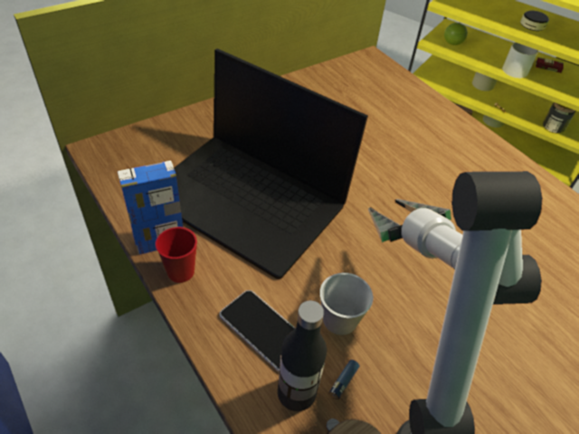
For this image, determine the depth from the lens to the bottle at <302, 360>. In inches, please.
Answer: 26.3
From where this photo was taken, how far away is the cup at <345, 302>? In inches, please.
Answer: 35.4
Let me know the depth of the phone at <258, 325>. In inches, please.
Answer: 33.9
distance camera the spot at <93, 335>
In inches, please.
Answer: 63.1
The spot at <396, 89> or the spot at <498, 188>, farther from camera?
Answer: spot at <396, 89>
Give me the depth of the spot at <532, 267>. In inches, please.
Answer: 23.6
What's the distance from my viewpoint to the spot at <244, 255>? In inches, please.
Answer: 37.5
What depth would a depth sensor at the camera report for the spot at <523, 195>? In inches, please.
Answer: 19.2
